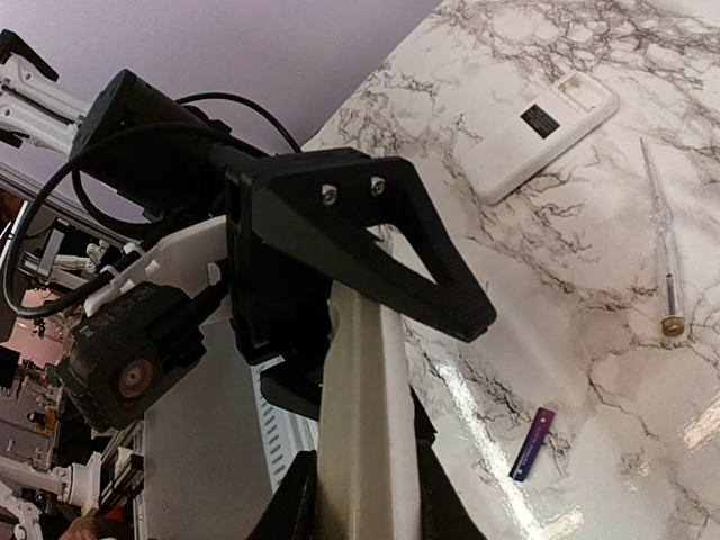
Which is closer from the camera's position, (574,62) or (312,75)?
(574,62)

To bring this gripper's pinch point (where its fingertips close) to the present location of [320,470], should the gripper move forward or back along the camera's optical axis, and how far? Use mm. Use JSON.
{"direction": "back", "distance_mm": 17}

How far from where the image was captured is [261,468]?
0.342 m

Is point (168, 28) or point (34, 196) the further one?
point (34, 196)

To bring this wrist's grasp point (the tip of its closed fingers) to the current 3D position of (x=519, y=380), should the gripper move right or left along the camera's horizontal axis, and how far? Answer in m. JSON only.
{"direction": "right", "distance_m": 0.098}

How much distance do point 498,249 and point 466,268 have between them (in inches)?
6.17

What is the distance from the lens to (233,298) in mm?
165

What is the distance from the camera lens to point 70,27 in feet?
1.337

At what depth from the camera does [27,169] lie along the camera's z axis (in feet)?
1.694

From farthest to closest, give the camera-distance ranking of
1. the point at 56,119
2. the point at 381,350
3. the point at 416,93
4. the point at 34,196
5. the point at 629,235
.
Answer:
the point at 34,196
the point at 416,93
the point at 56,119
the point at 629,235
the point at 381,350

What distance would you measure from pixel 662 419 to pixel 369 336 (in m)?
0.167

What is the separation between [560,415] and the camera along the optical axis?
0.183 m

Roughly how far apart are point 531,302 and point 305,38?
0.532m

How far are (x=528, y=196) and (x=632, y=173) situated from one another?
0.080m

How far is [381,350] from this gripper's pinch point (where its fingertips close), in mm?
31

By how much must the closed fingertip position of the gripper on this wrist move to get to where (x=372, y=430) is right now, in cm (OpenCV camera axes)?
(0.2, -1.8, -1.9)

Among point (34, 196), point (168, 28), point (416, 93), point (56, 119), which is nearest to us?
point (56, 119)

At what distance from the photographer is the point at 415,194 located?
0.139 meters

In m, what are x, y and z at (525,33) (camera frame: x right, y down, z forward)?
(0.181, -0.243, 0.325)

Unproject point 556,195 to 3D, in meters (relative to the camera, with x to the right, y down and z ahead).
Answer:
(0.142, -0.050, 0.241)

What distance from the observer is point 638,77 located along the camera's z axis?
215 mm

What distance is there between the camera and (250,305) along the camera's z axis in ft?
0.488

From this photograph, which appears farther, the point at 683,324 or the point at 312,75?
the point at 312,75

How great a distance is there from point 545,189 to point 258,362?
221mm

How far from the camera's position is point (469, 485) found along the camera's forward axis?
7.96 inches

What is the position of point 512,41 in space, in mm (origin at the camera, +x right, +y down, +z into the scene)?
(168, -237, 335)

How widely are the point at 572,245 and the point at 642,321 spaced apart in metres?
0.069
